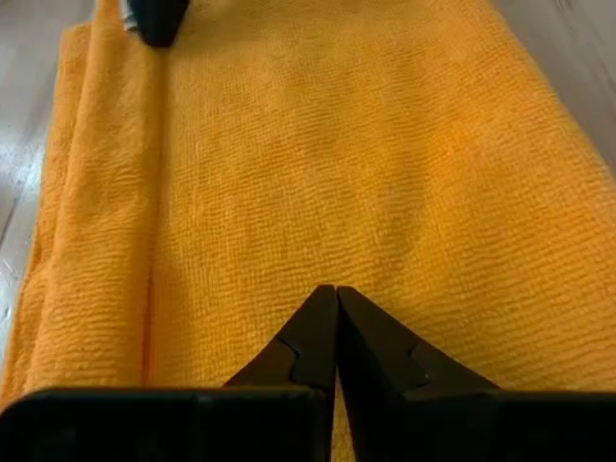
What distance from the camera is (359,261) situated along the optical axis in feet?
0.404

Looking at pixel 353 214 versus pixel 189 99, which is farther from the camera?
pixel 189 99

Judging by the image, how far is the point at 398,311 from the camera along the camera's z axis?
0.114m

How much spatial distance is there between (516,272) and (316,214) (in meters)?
0.060

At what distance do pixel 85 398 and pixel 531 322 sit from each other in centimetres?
10.4

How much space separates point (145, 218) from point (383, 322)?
0.101 metres

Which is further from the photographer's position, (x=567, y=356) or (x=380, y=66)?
(x=380, y=66)

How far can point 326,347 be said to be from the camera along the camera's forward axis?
0.231 ft

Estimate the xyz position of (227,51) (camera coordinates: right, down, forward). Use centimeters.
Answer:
(-3.6, -8.0, 18.6)

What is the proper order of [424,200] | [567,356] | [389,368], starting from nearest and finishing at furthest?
[389,368] → [567,356] → [424,200]

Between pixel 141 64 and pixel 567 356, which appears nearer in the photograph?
pixel 567 356

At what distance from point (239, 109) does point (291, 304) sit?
8.6cm

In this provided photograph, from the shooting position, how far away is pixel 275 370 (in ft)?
0.206

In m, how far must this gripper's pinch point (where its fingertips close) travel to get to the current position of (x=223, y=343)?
0.038

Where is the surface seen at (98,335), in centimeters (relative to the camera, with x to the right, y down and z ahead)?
(-6.1, 3.0, 12.0)

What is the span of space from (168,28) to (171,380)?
0.157 metres

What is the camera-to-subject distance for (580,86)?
138mm

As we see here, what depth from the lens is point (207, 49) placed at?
191mm

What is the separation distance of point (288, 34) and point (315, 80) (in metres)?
0.034

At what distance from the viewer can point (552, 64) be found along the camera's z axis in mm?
145

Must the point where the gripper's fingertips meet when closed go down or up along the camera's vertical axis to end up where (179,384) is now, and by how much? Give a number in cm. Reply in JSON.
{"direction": "down", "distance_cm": 2.4}

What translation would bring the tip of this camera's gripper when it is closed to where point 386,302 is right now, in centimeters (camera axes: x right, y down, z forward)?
(1.3, 0.0, 0.6)

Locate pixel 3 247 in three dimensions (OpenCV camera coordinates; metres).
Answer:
(-0.124, 0.007, 0.166)

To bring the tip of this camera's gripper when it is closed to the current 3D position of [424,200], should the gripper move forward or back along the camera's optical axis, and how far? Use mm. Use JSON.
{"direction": "forward", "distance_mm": 19}

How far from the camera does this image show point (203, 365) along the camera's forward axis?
4.72 inches

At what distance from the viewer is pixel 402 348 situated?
0.229ft

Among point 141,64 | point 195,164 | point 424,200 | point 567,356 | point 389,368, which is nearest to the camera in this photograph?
point 389,368
